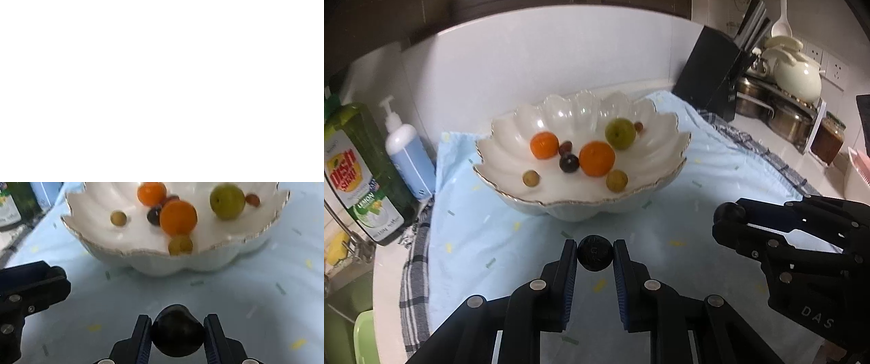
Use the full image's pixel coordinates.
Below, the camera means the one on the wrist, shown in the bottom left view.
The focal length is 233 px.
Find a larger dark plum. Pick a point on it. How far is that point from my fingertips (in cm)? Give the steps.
Where the fingertips would meet: at (179, 321), depth ≈ 12.9 cm
Larger dark plum: at (177, 335), depth ≈ 11.0 cm
Ahead = object depth - fingertip depth = 11.0 - 12.9 = -1.9 cm
Right of the fingertips ≈ -0.1 cm
Down from the fingertips ≈ 0.1 cm
Straight-line distance = sqrt(ahead^2 + right^2 + down^2) = sqrt((-1.9)^2 + (-0.1)^2 + 0.1^2) = 1.9 cm
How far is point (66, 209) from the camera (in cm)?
38.5
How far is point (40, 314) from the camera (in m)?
0.22
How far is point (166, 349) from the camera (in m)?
0.11
